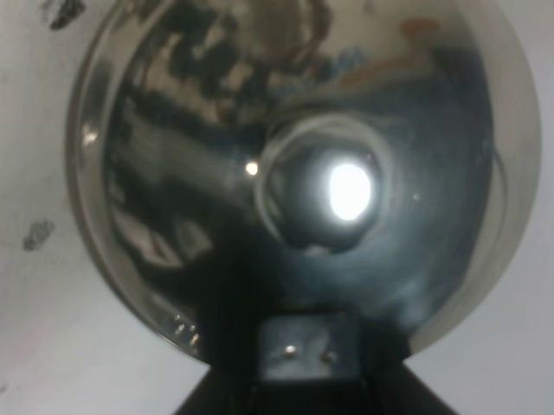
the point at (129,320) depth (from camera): 24.3 cm
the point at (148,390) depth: 29.1 cm
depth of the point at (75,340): 22.6 cm
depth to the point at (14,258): 18.0 cm
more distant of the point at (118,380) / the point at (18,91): the point at (118,380)
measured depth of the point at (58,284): 20.1 cm
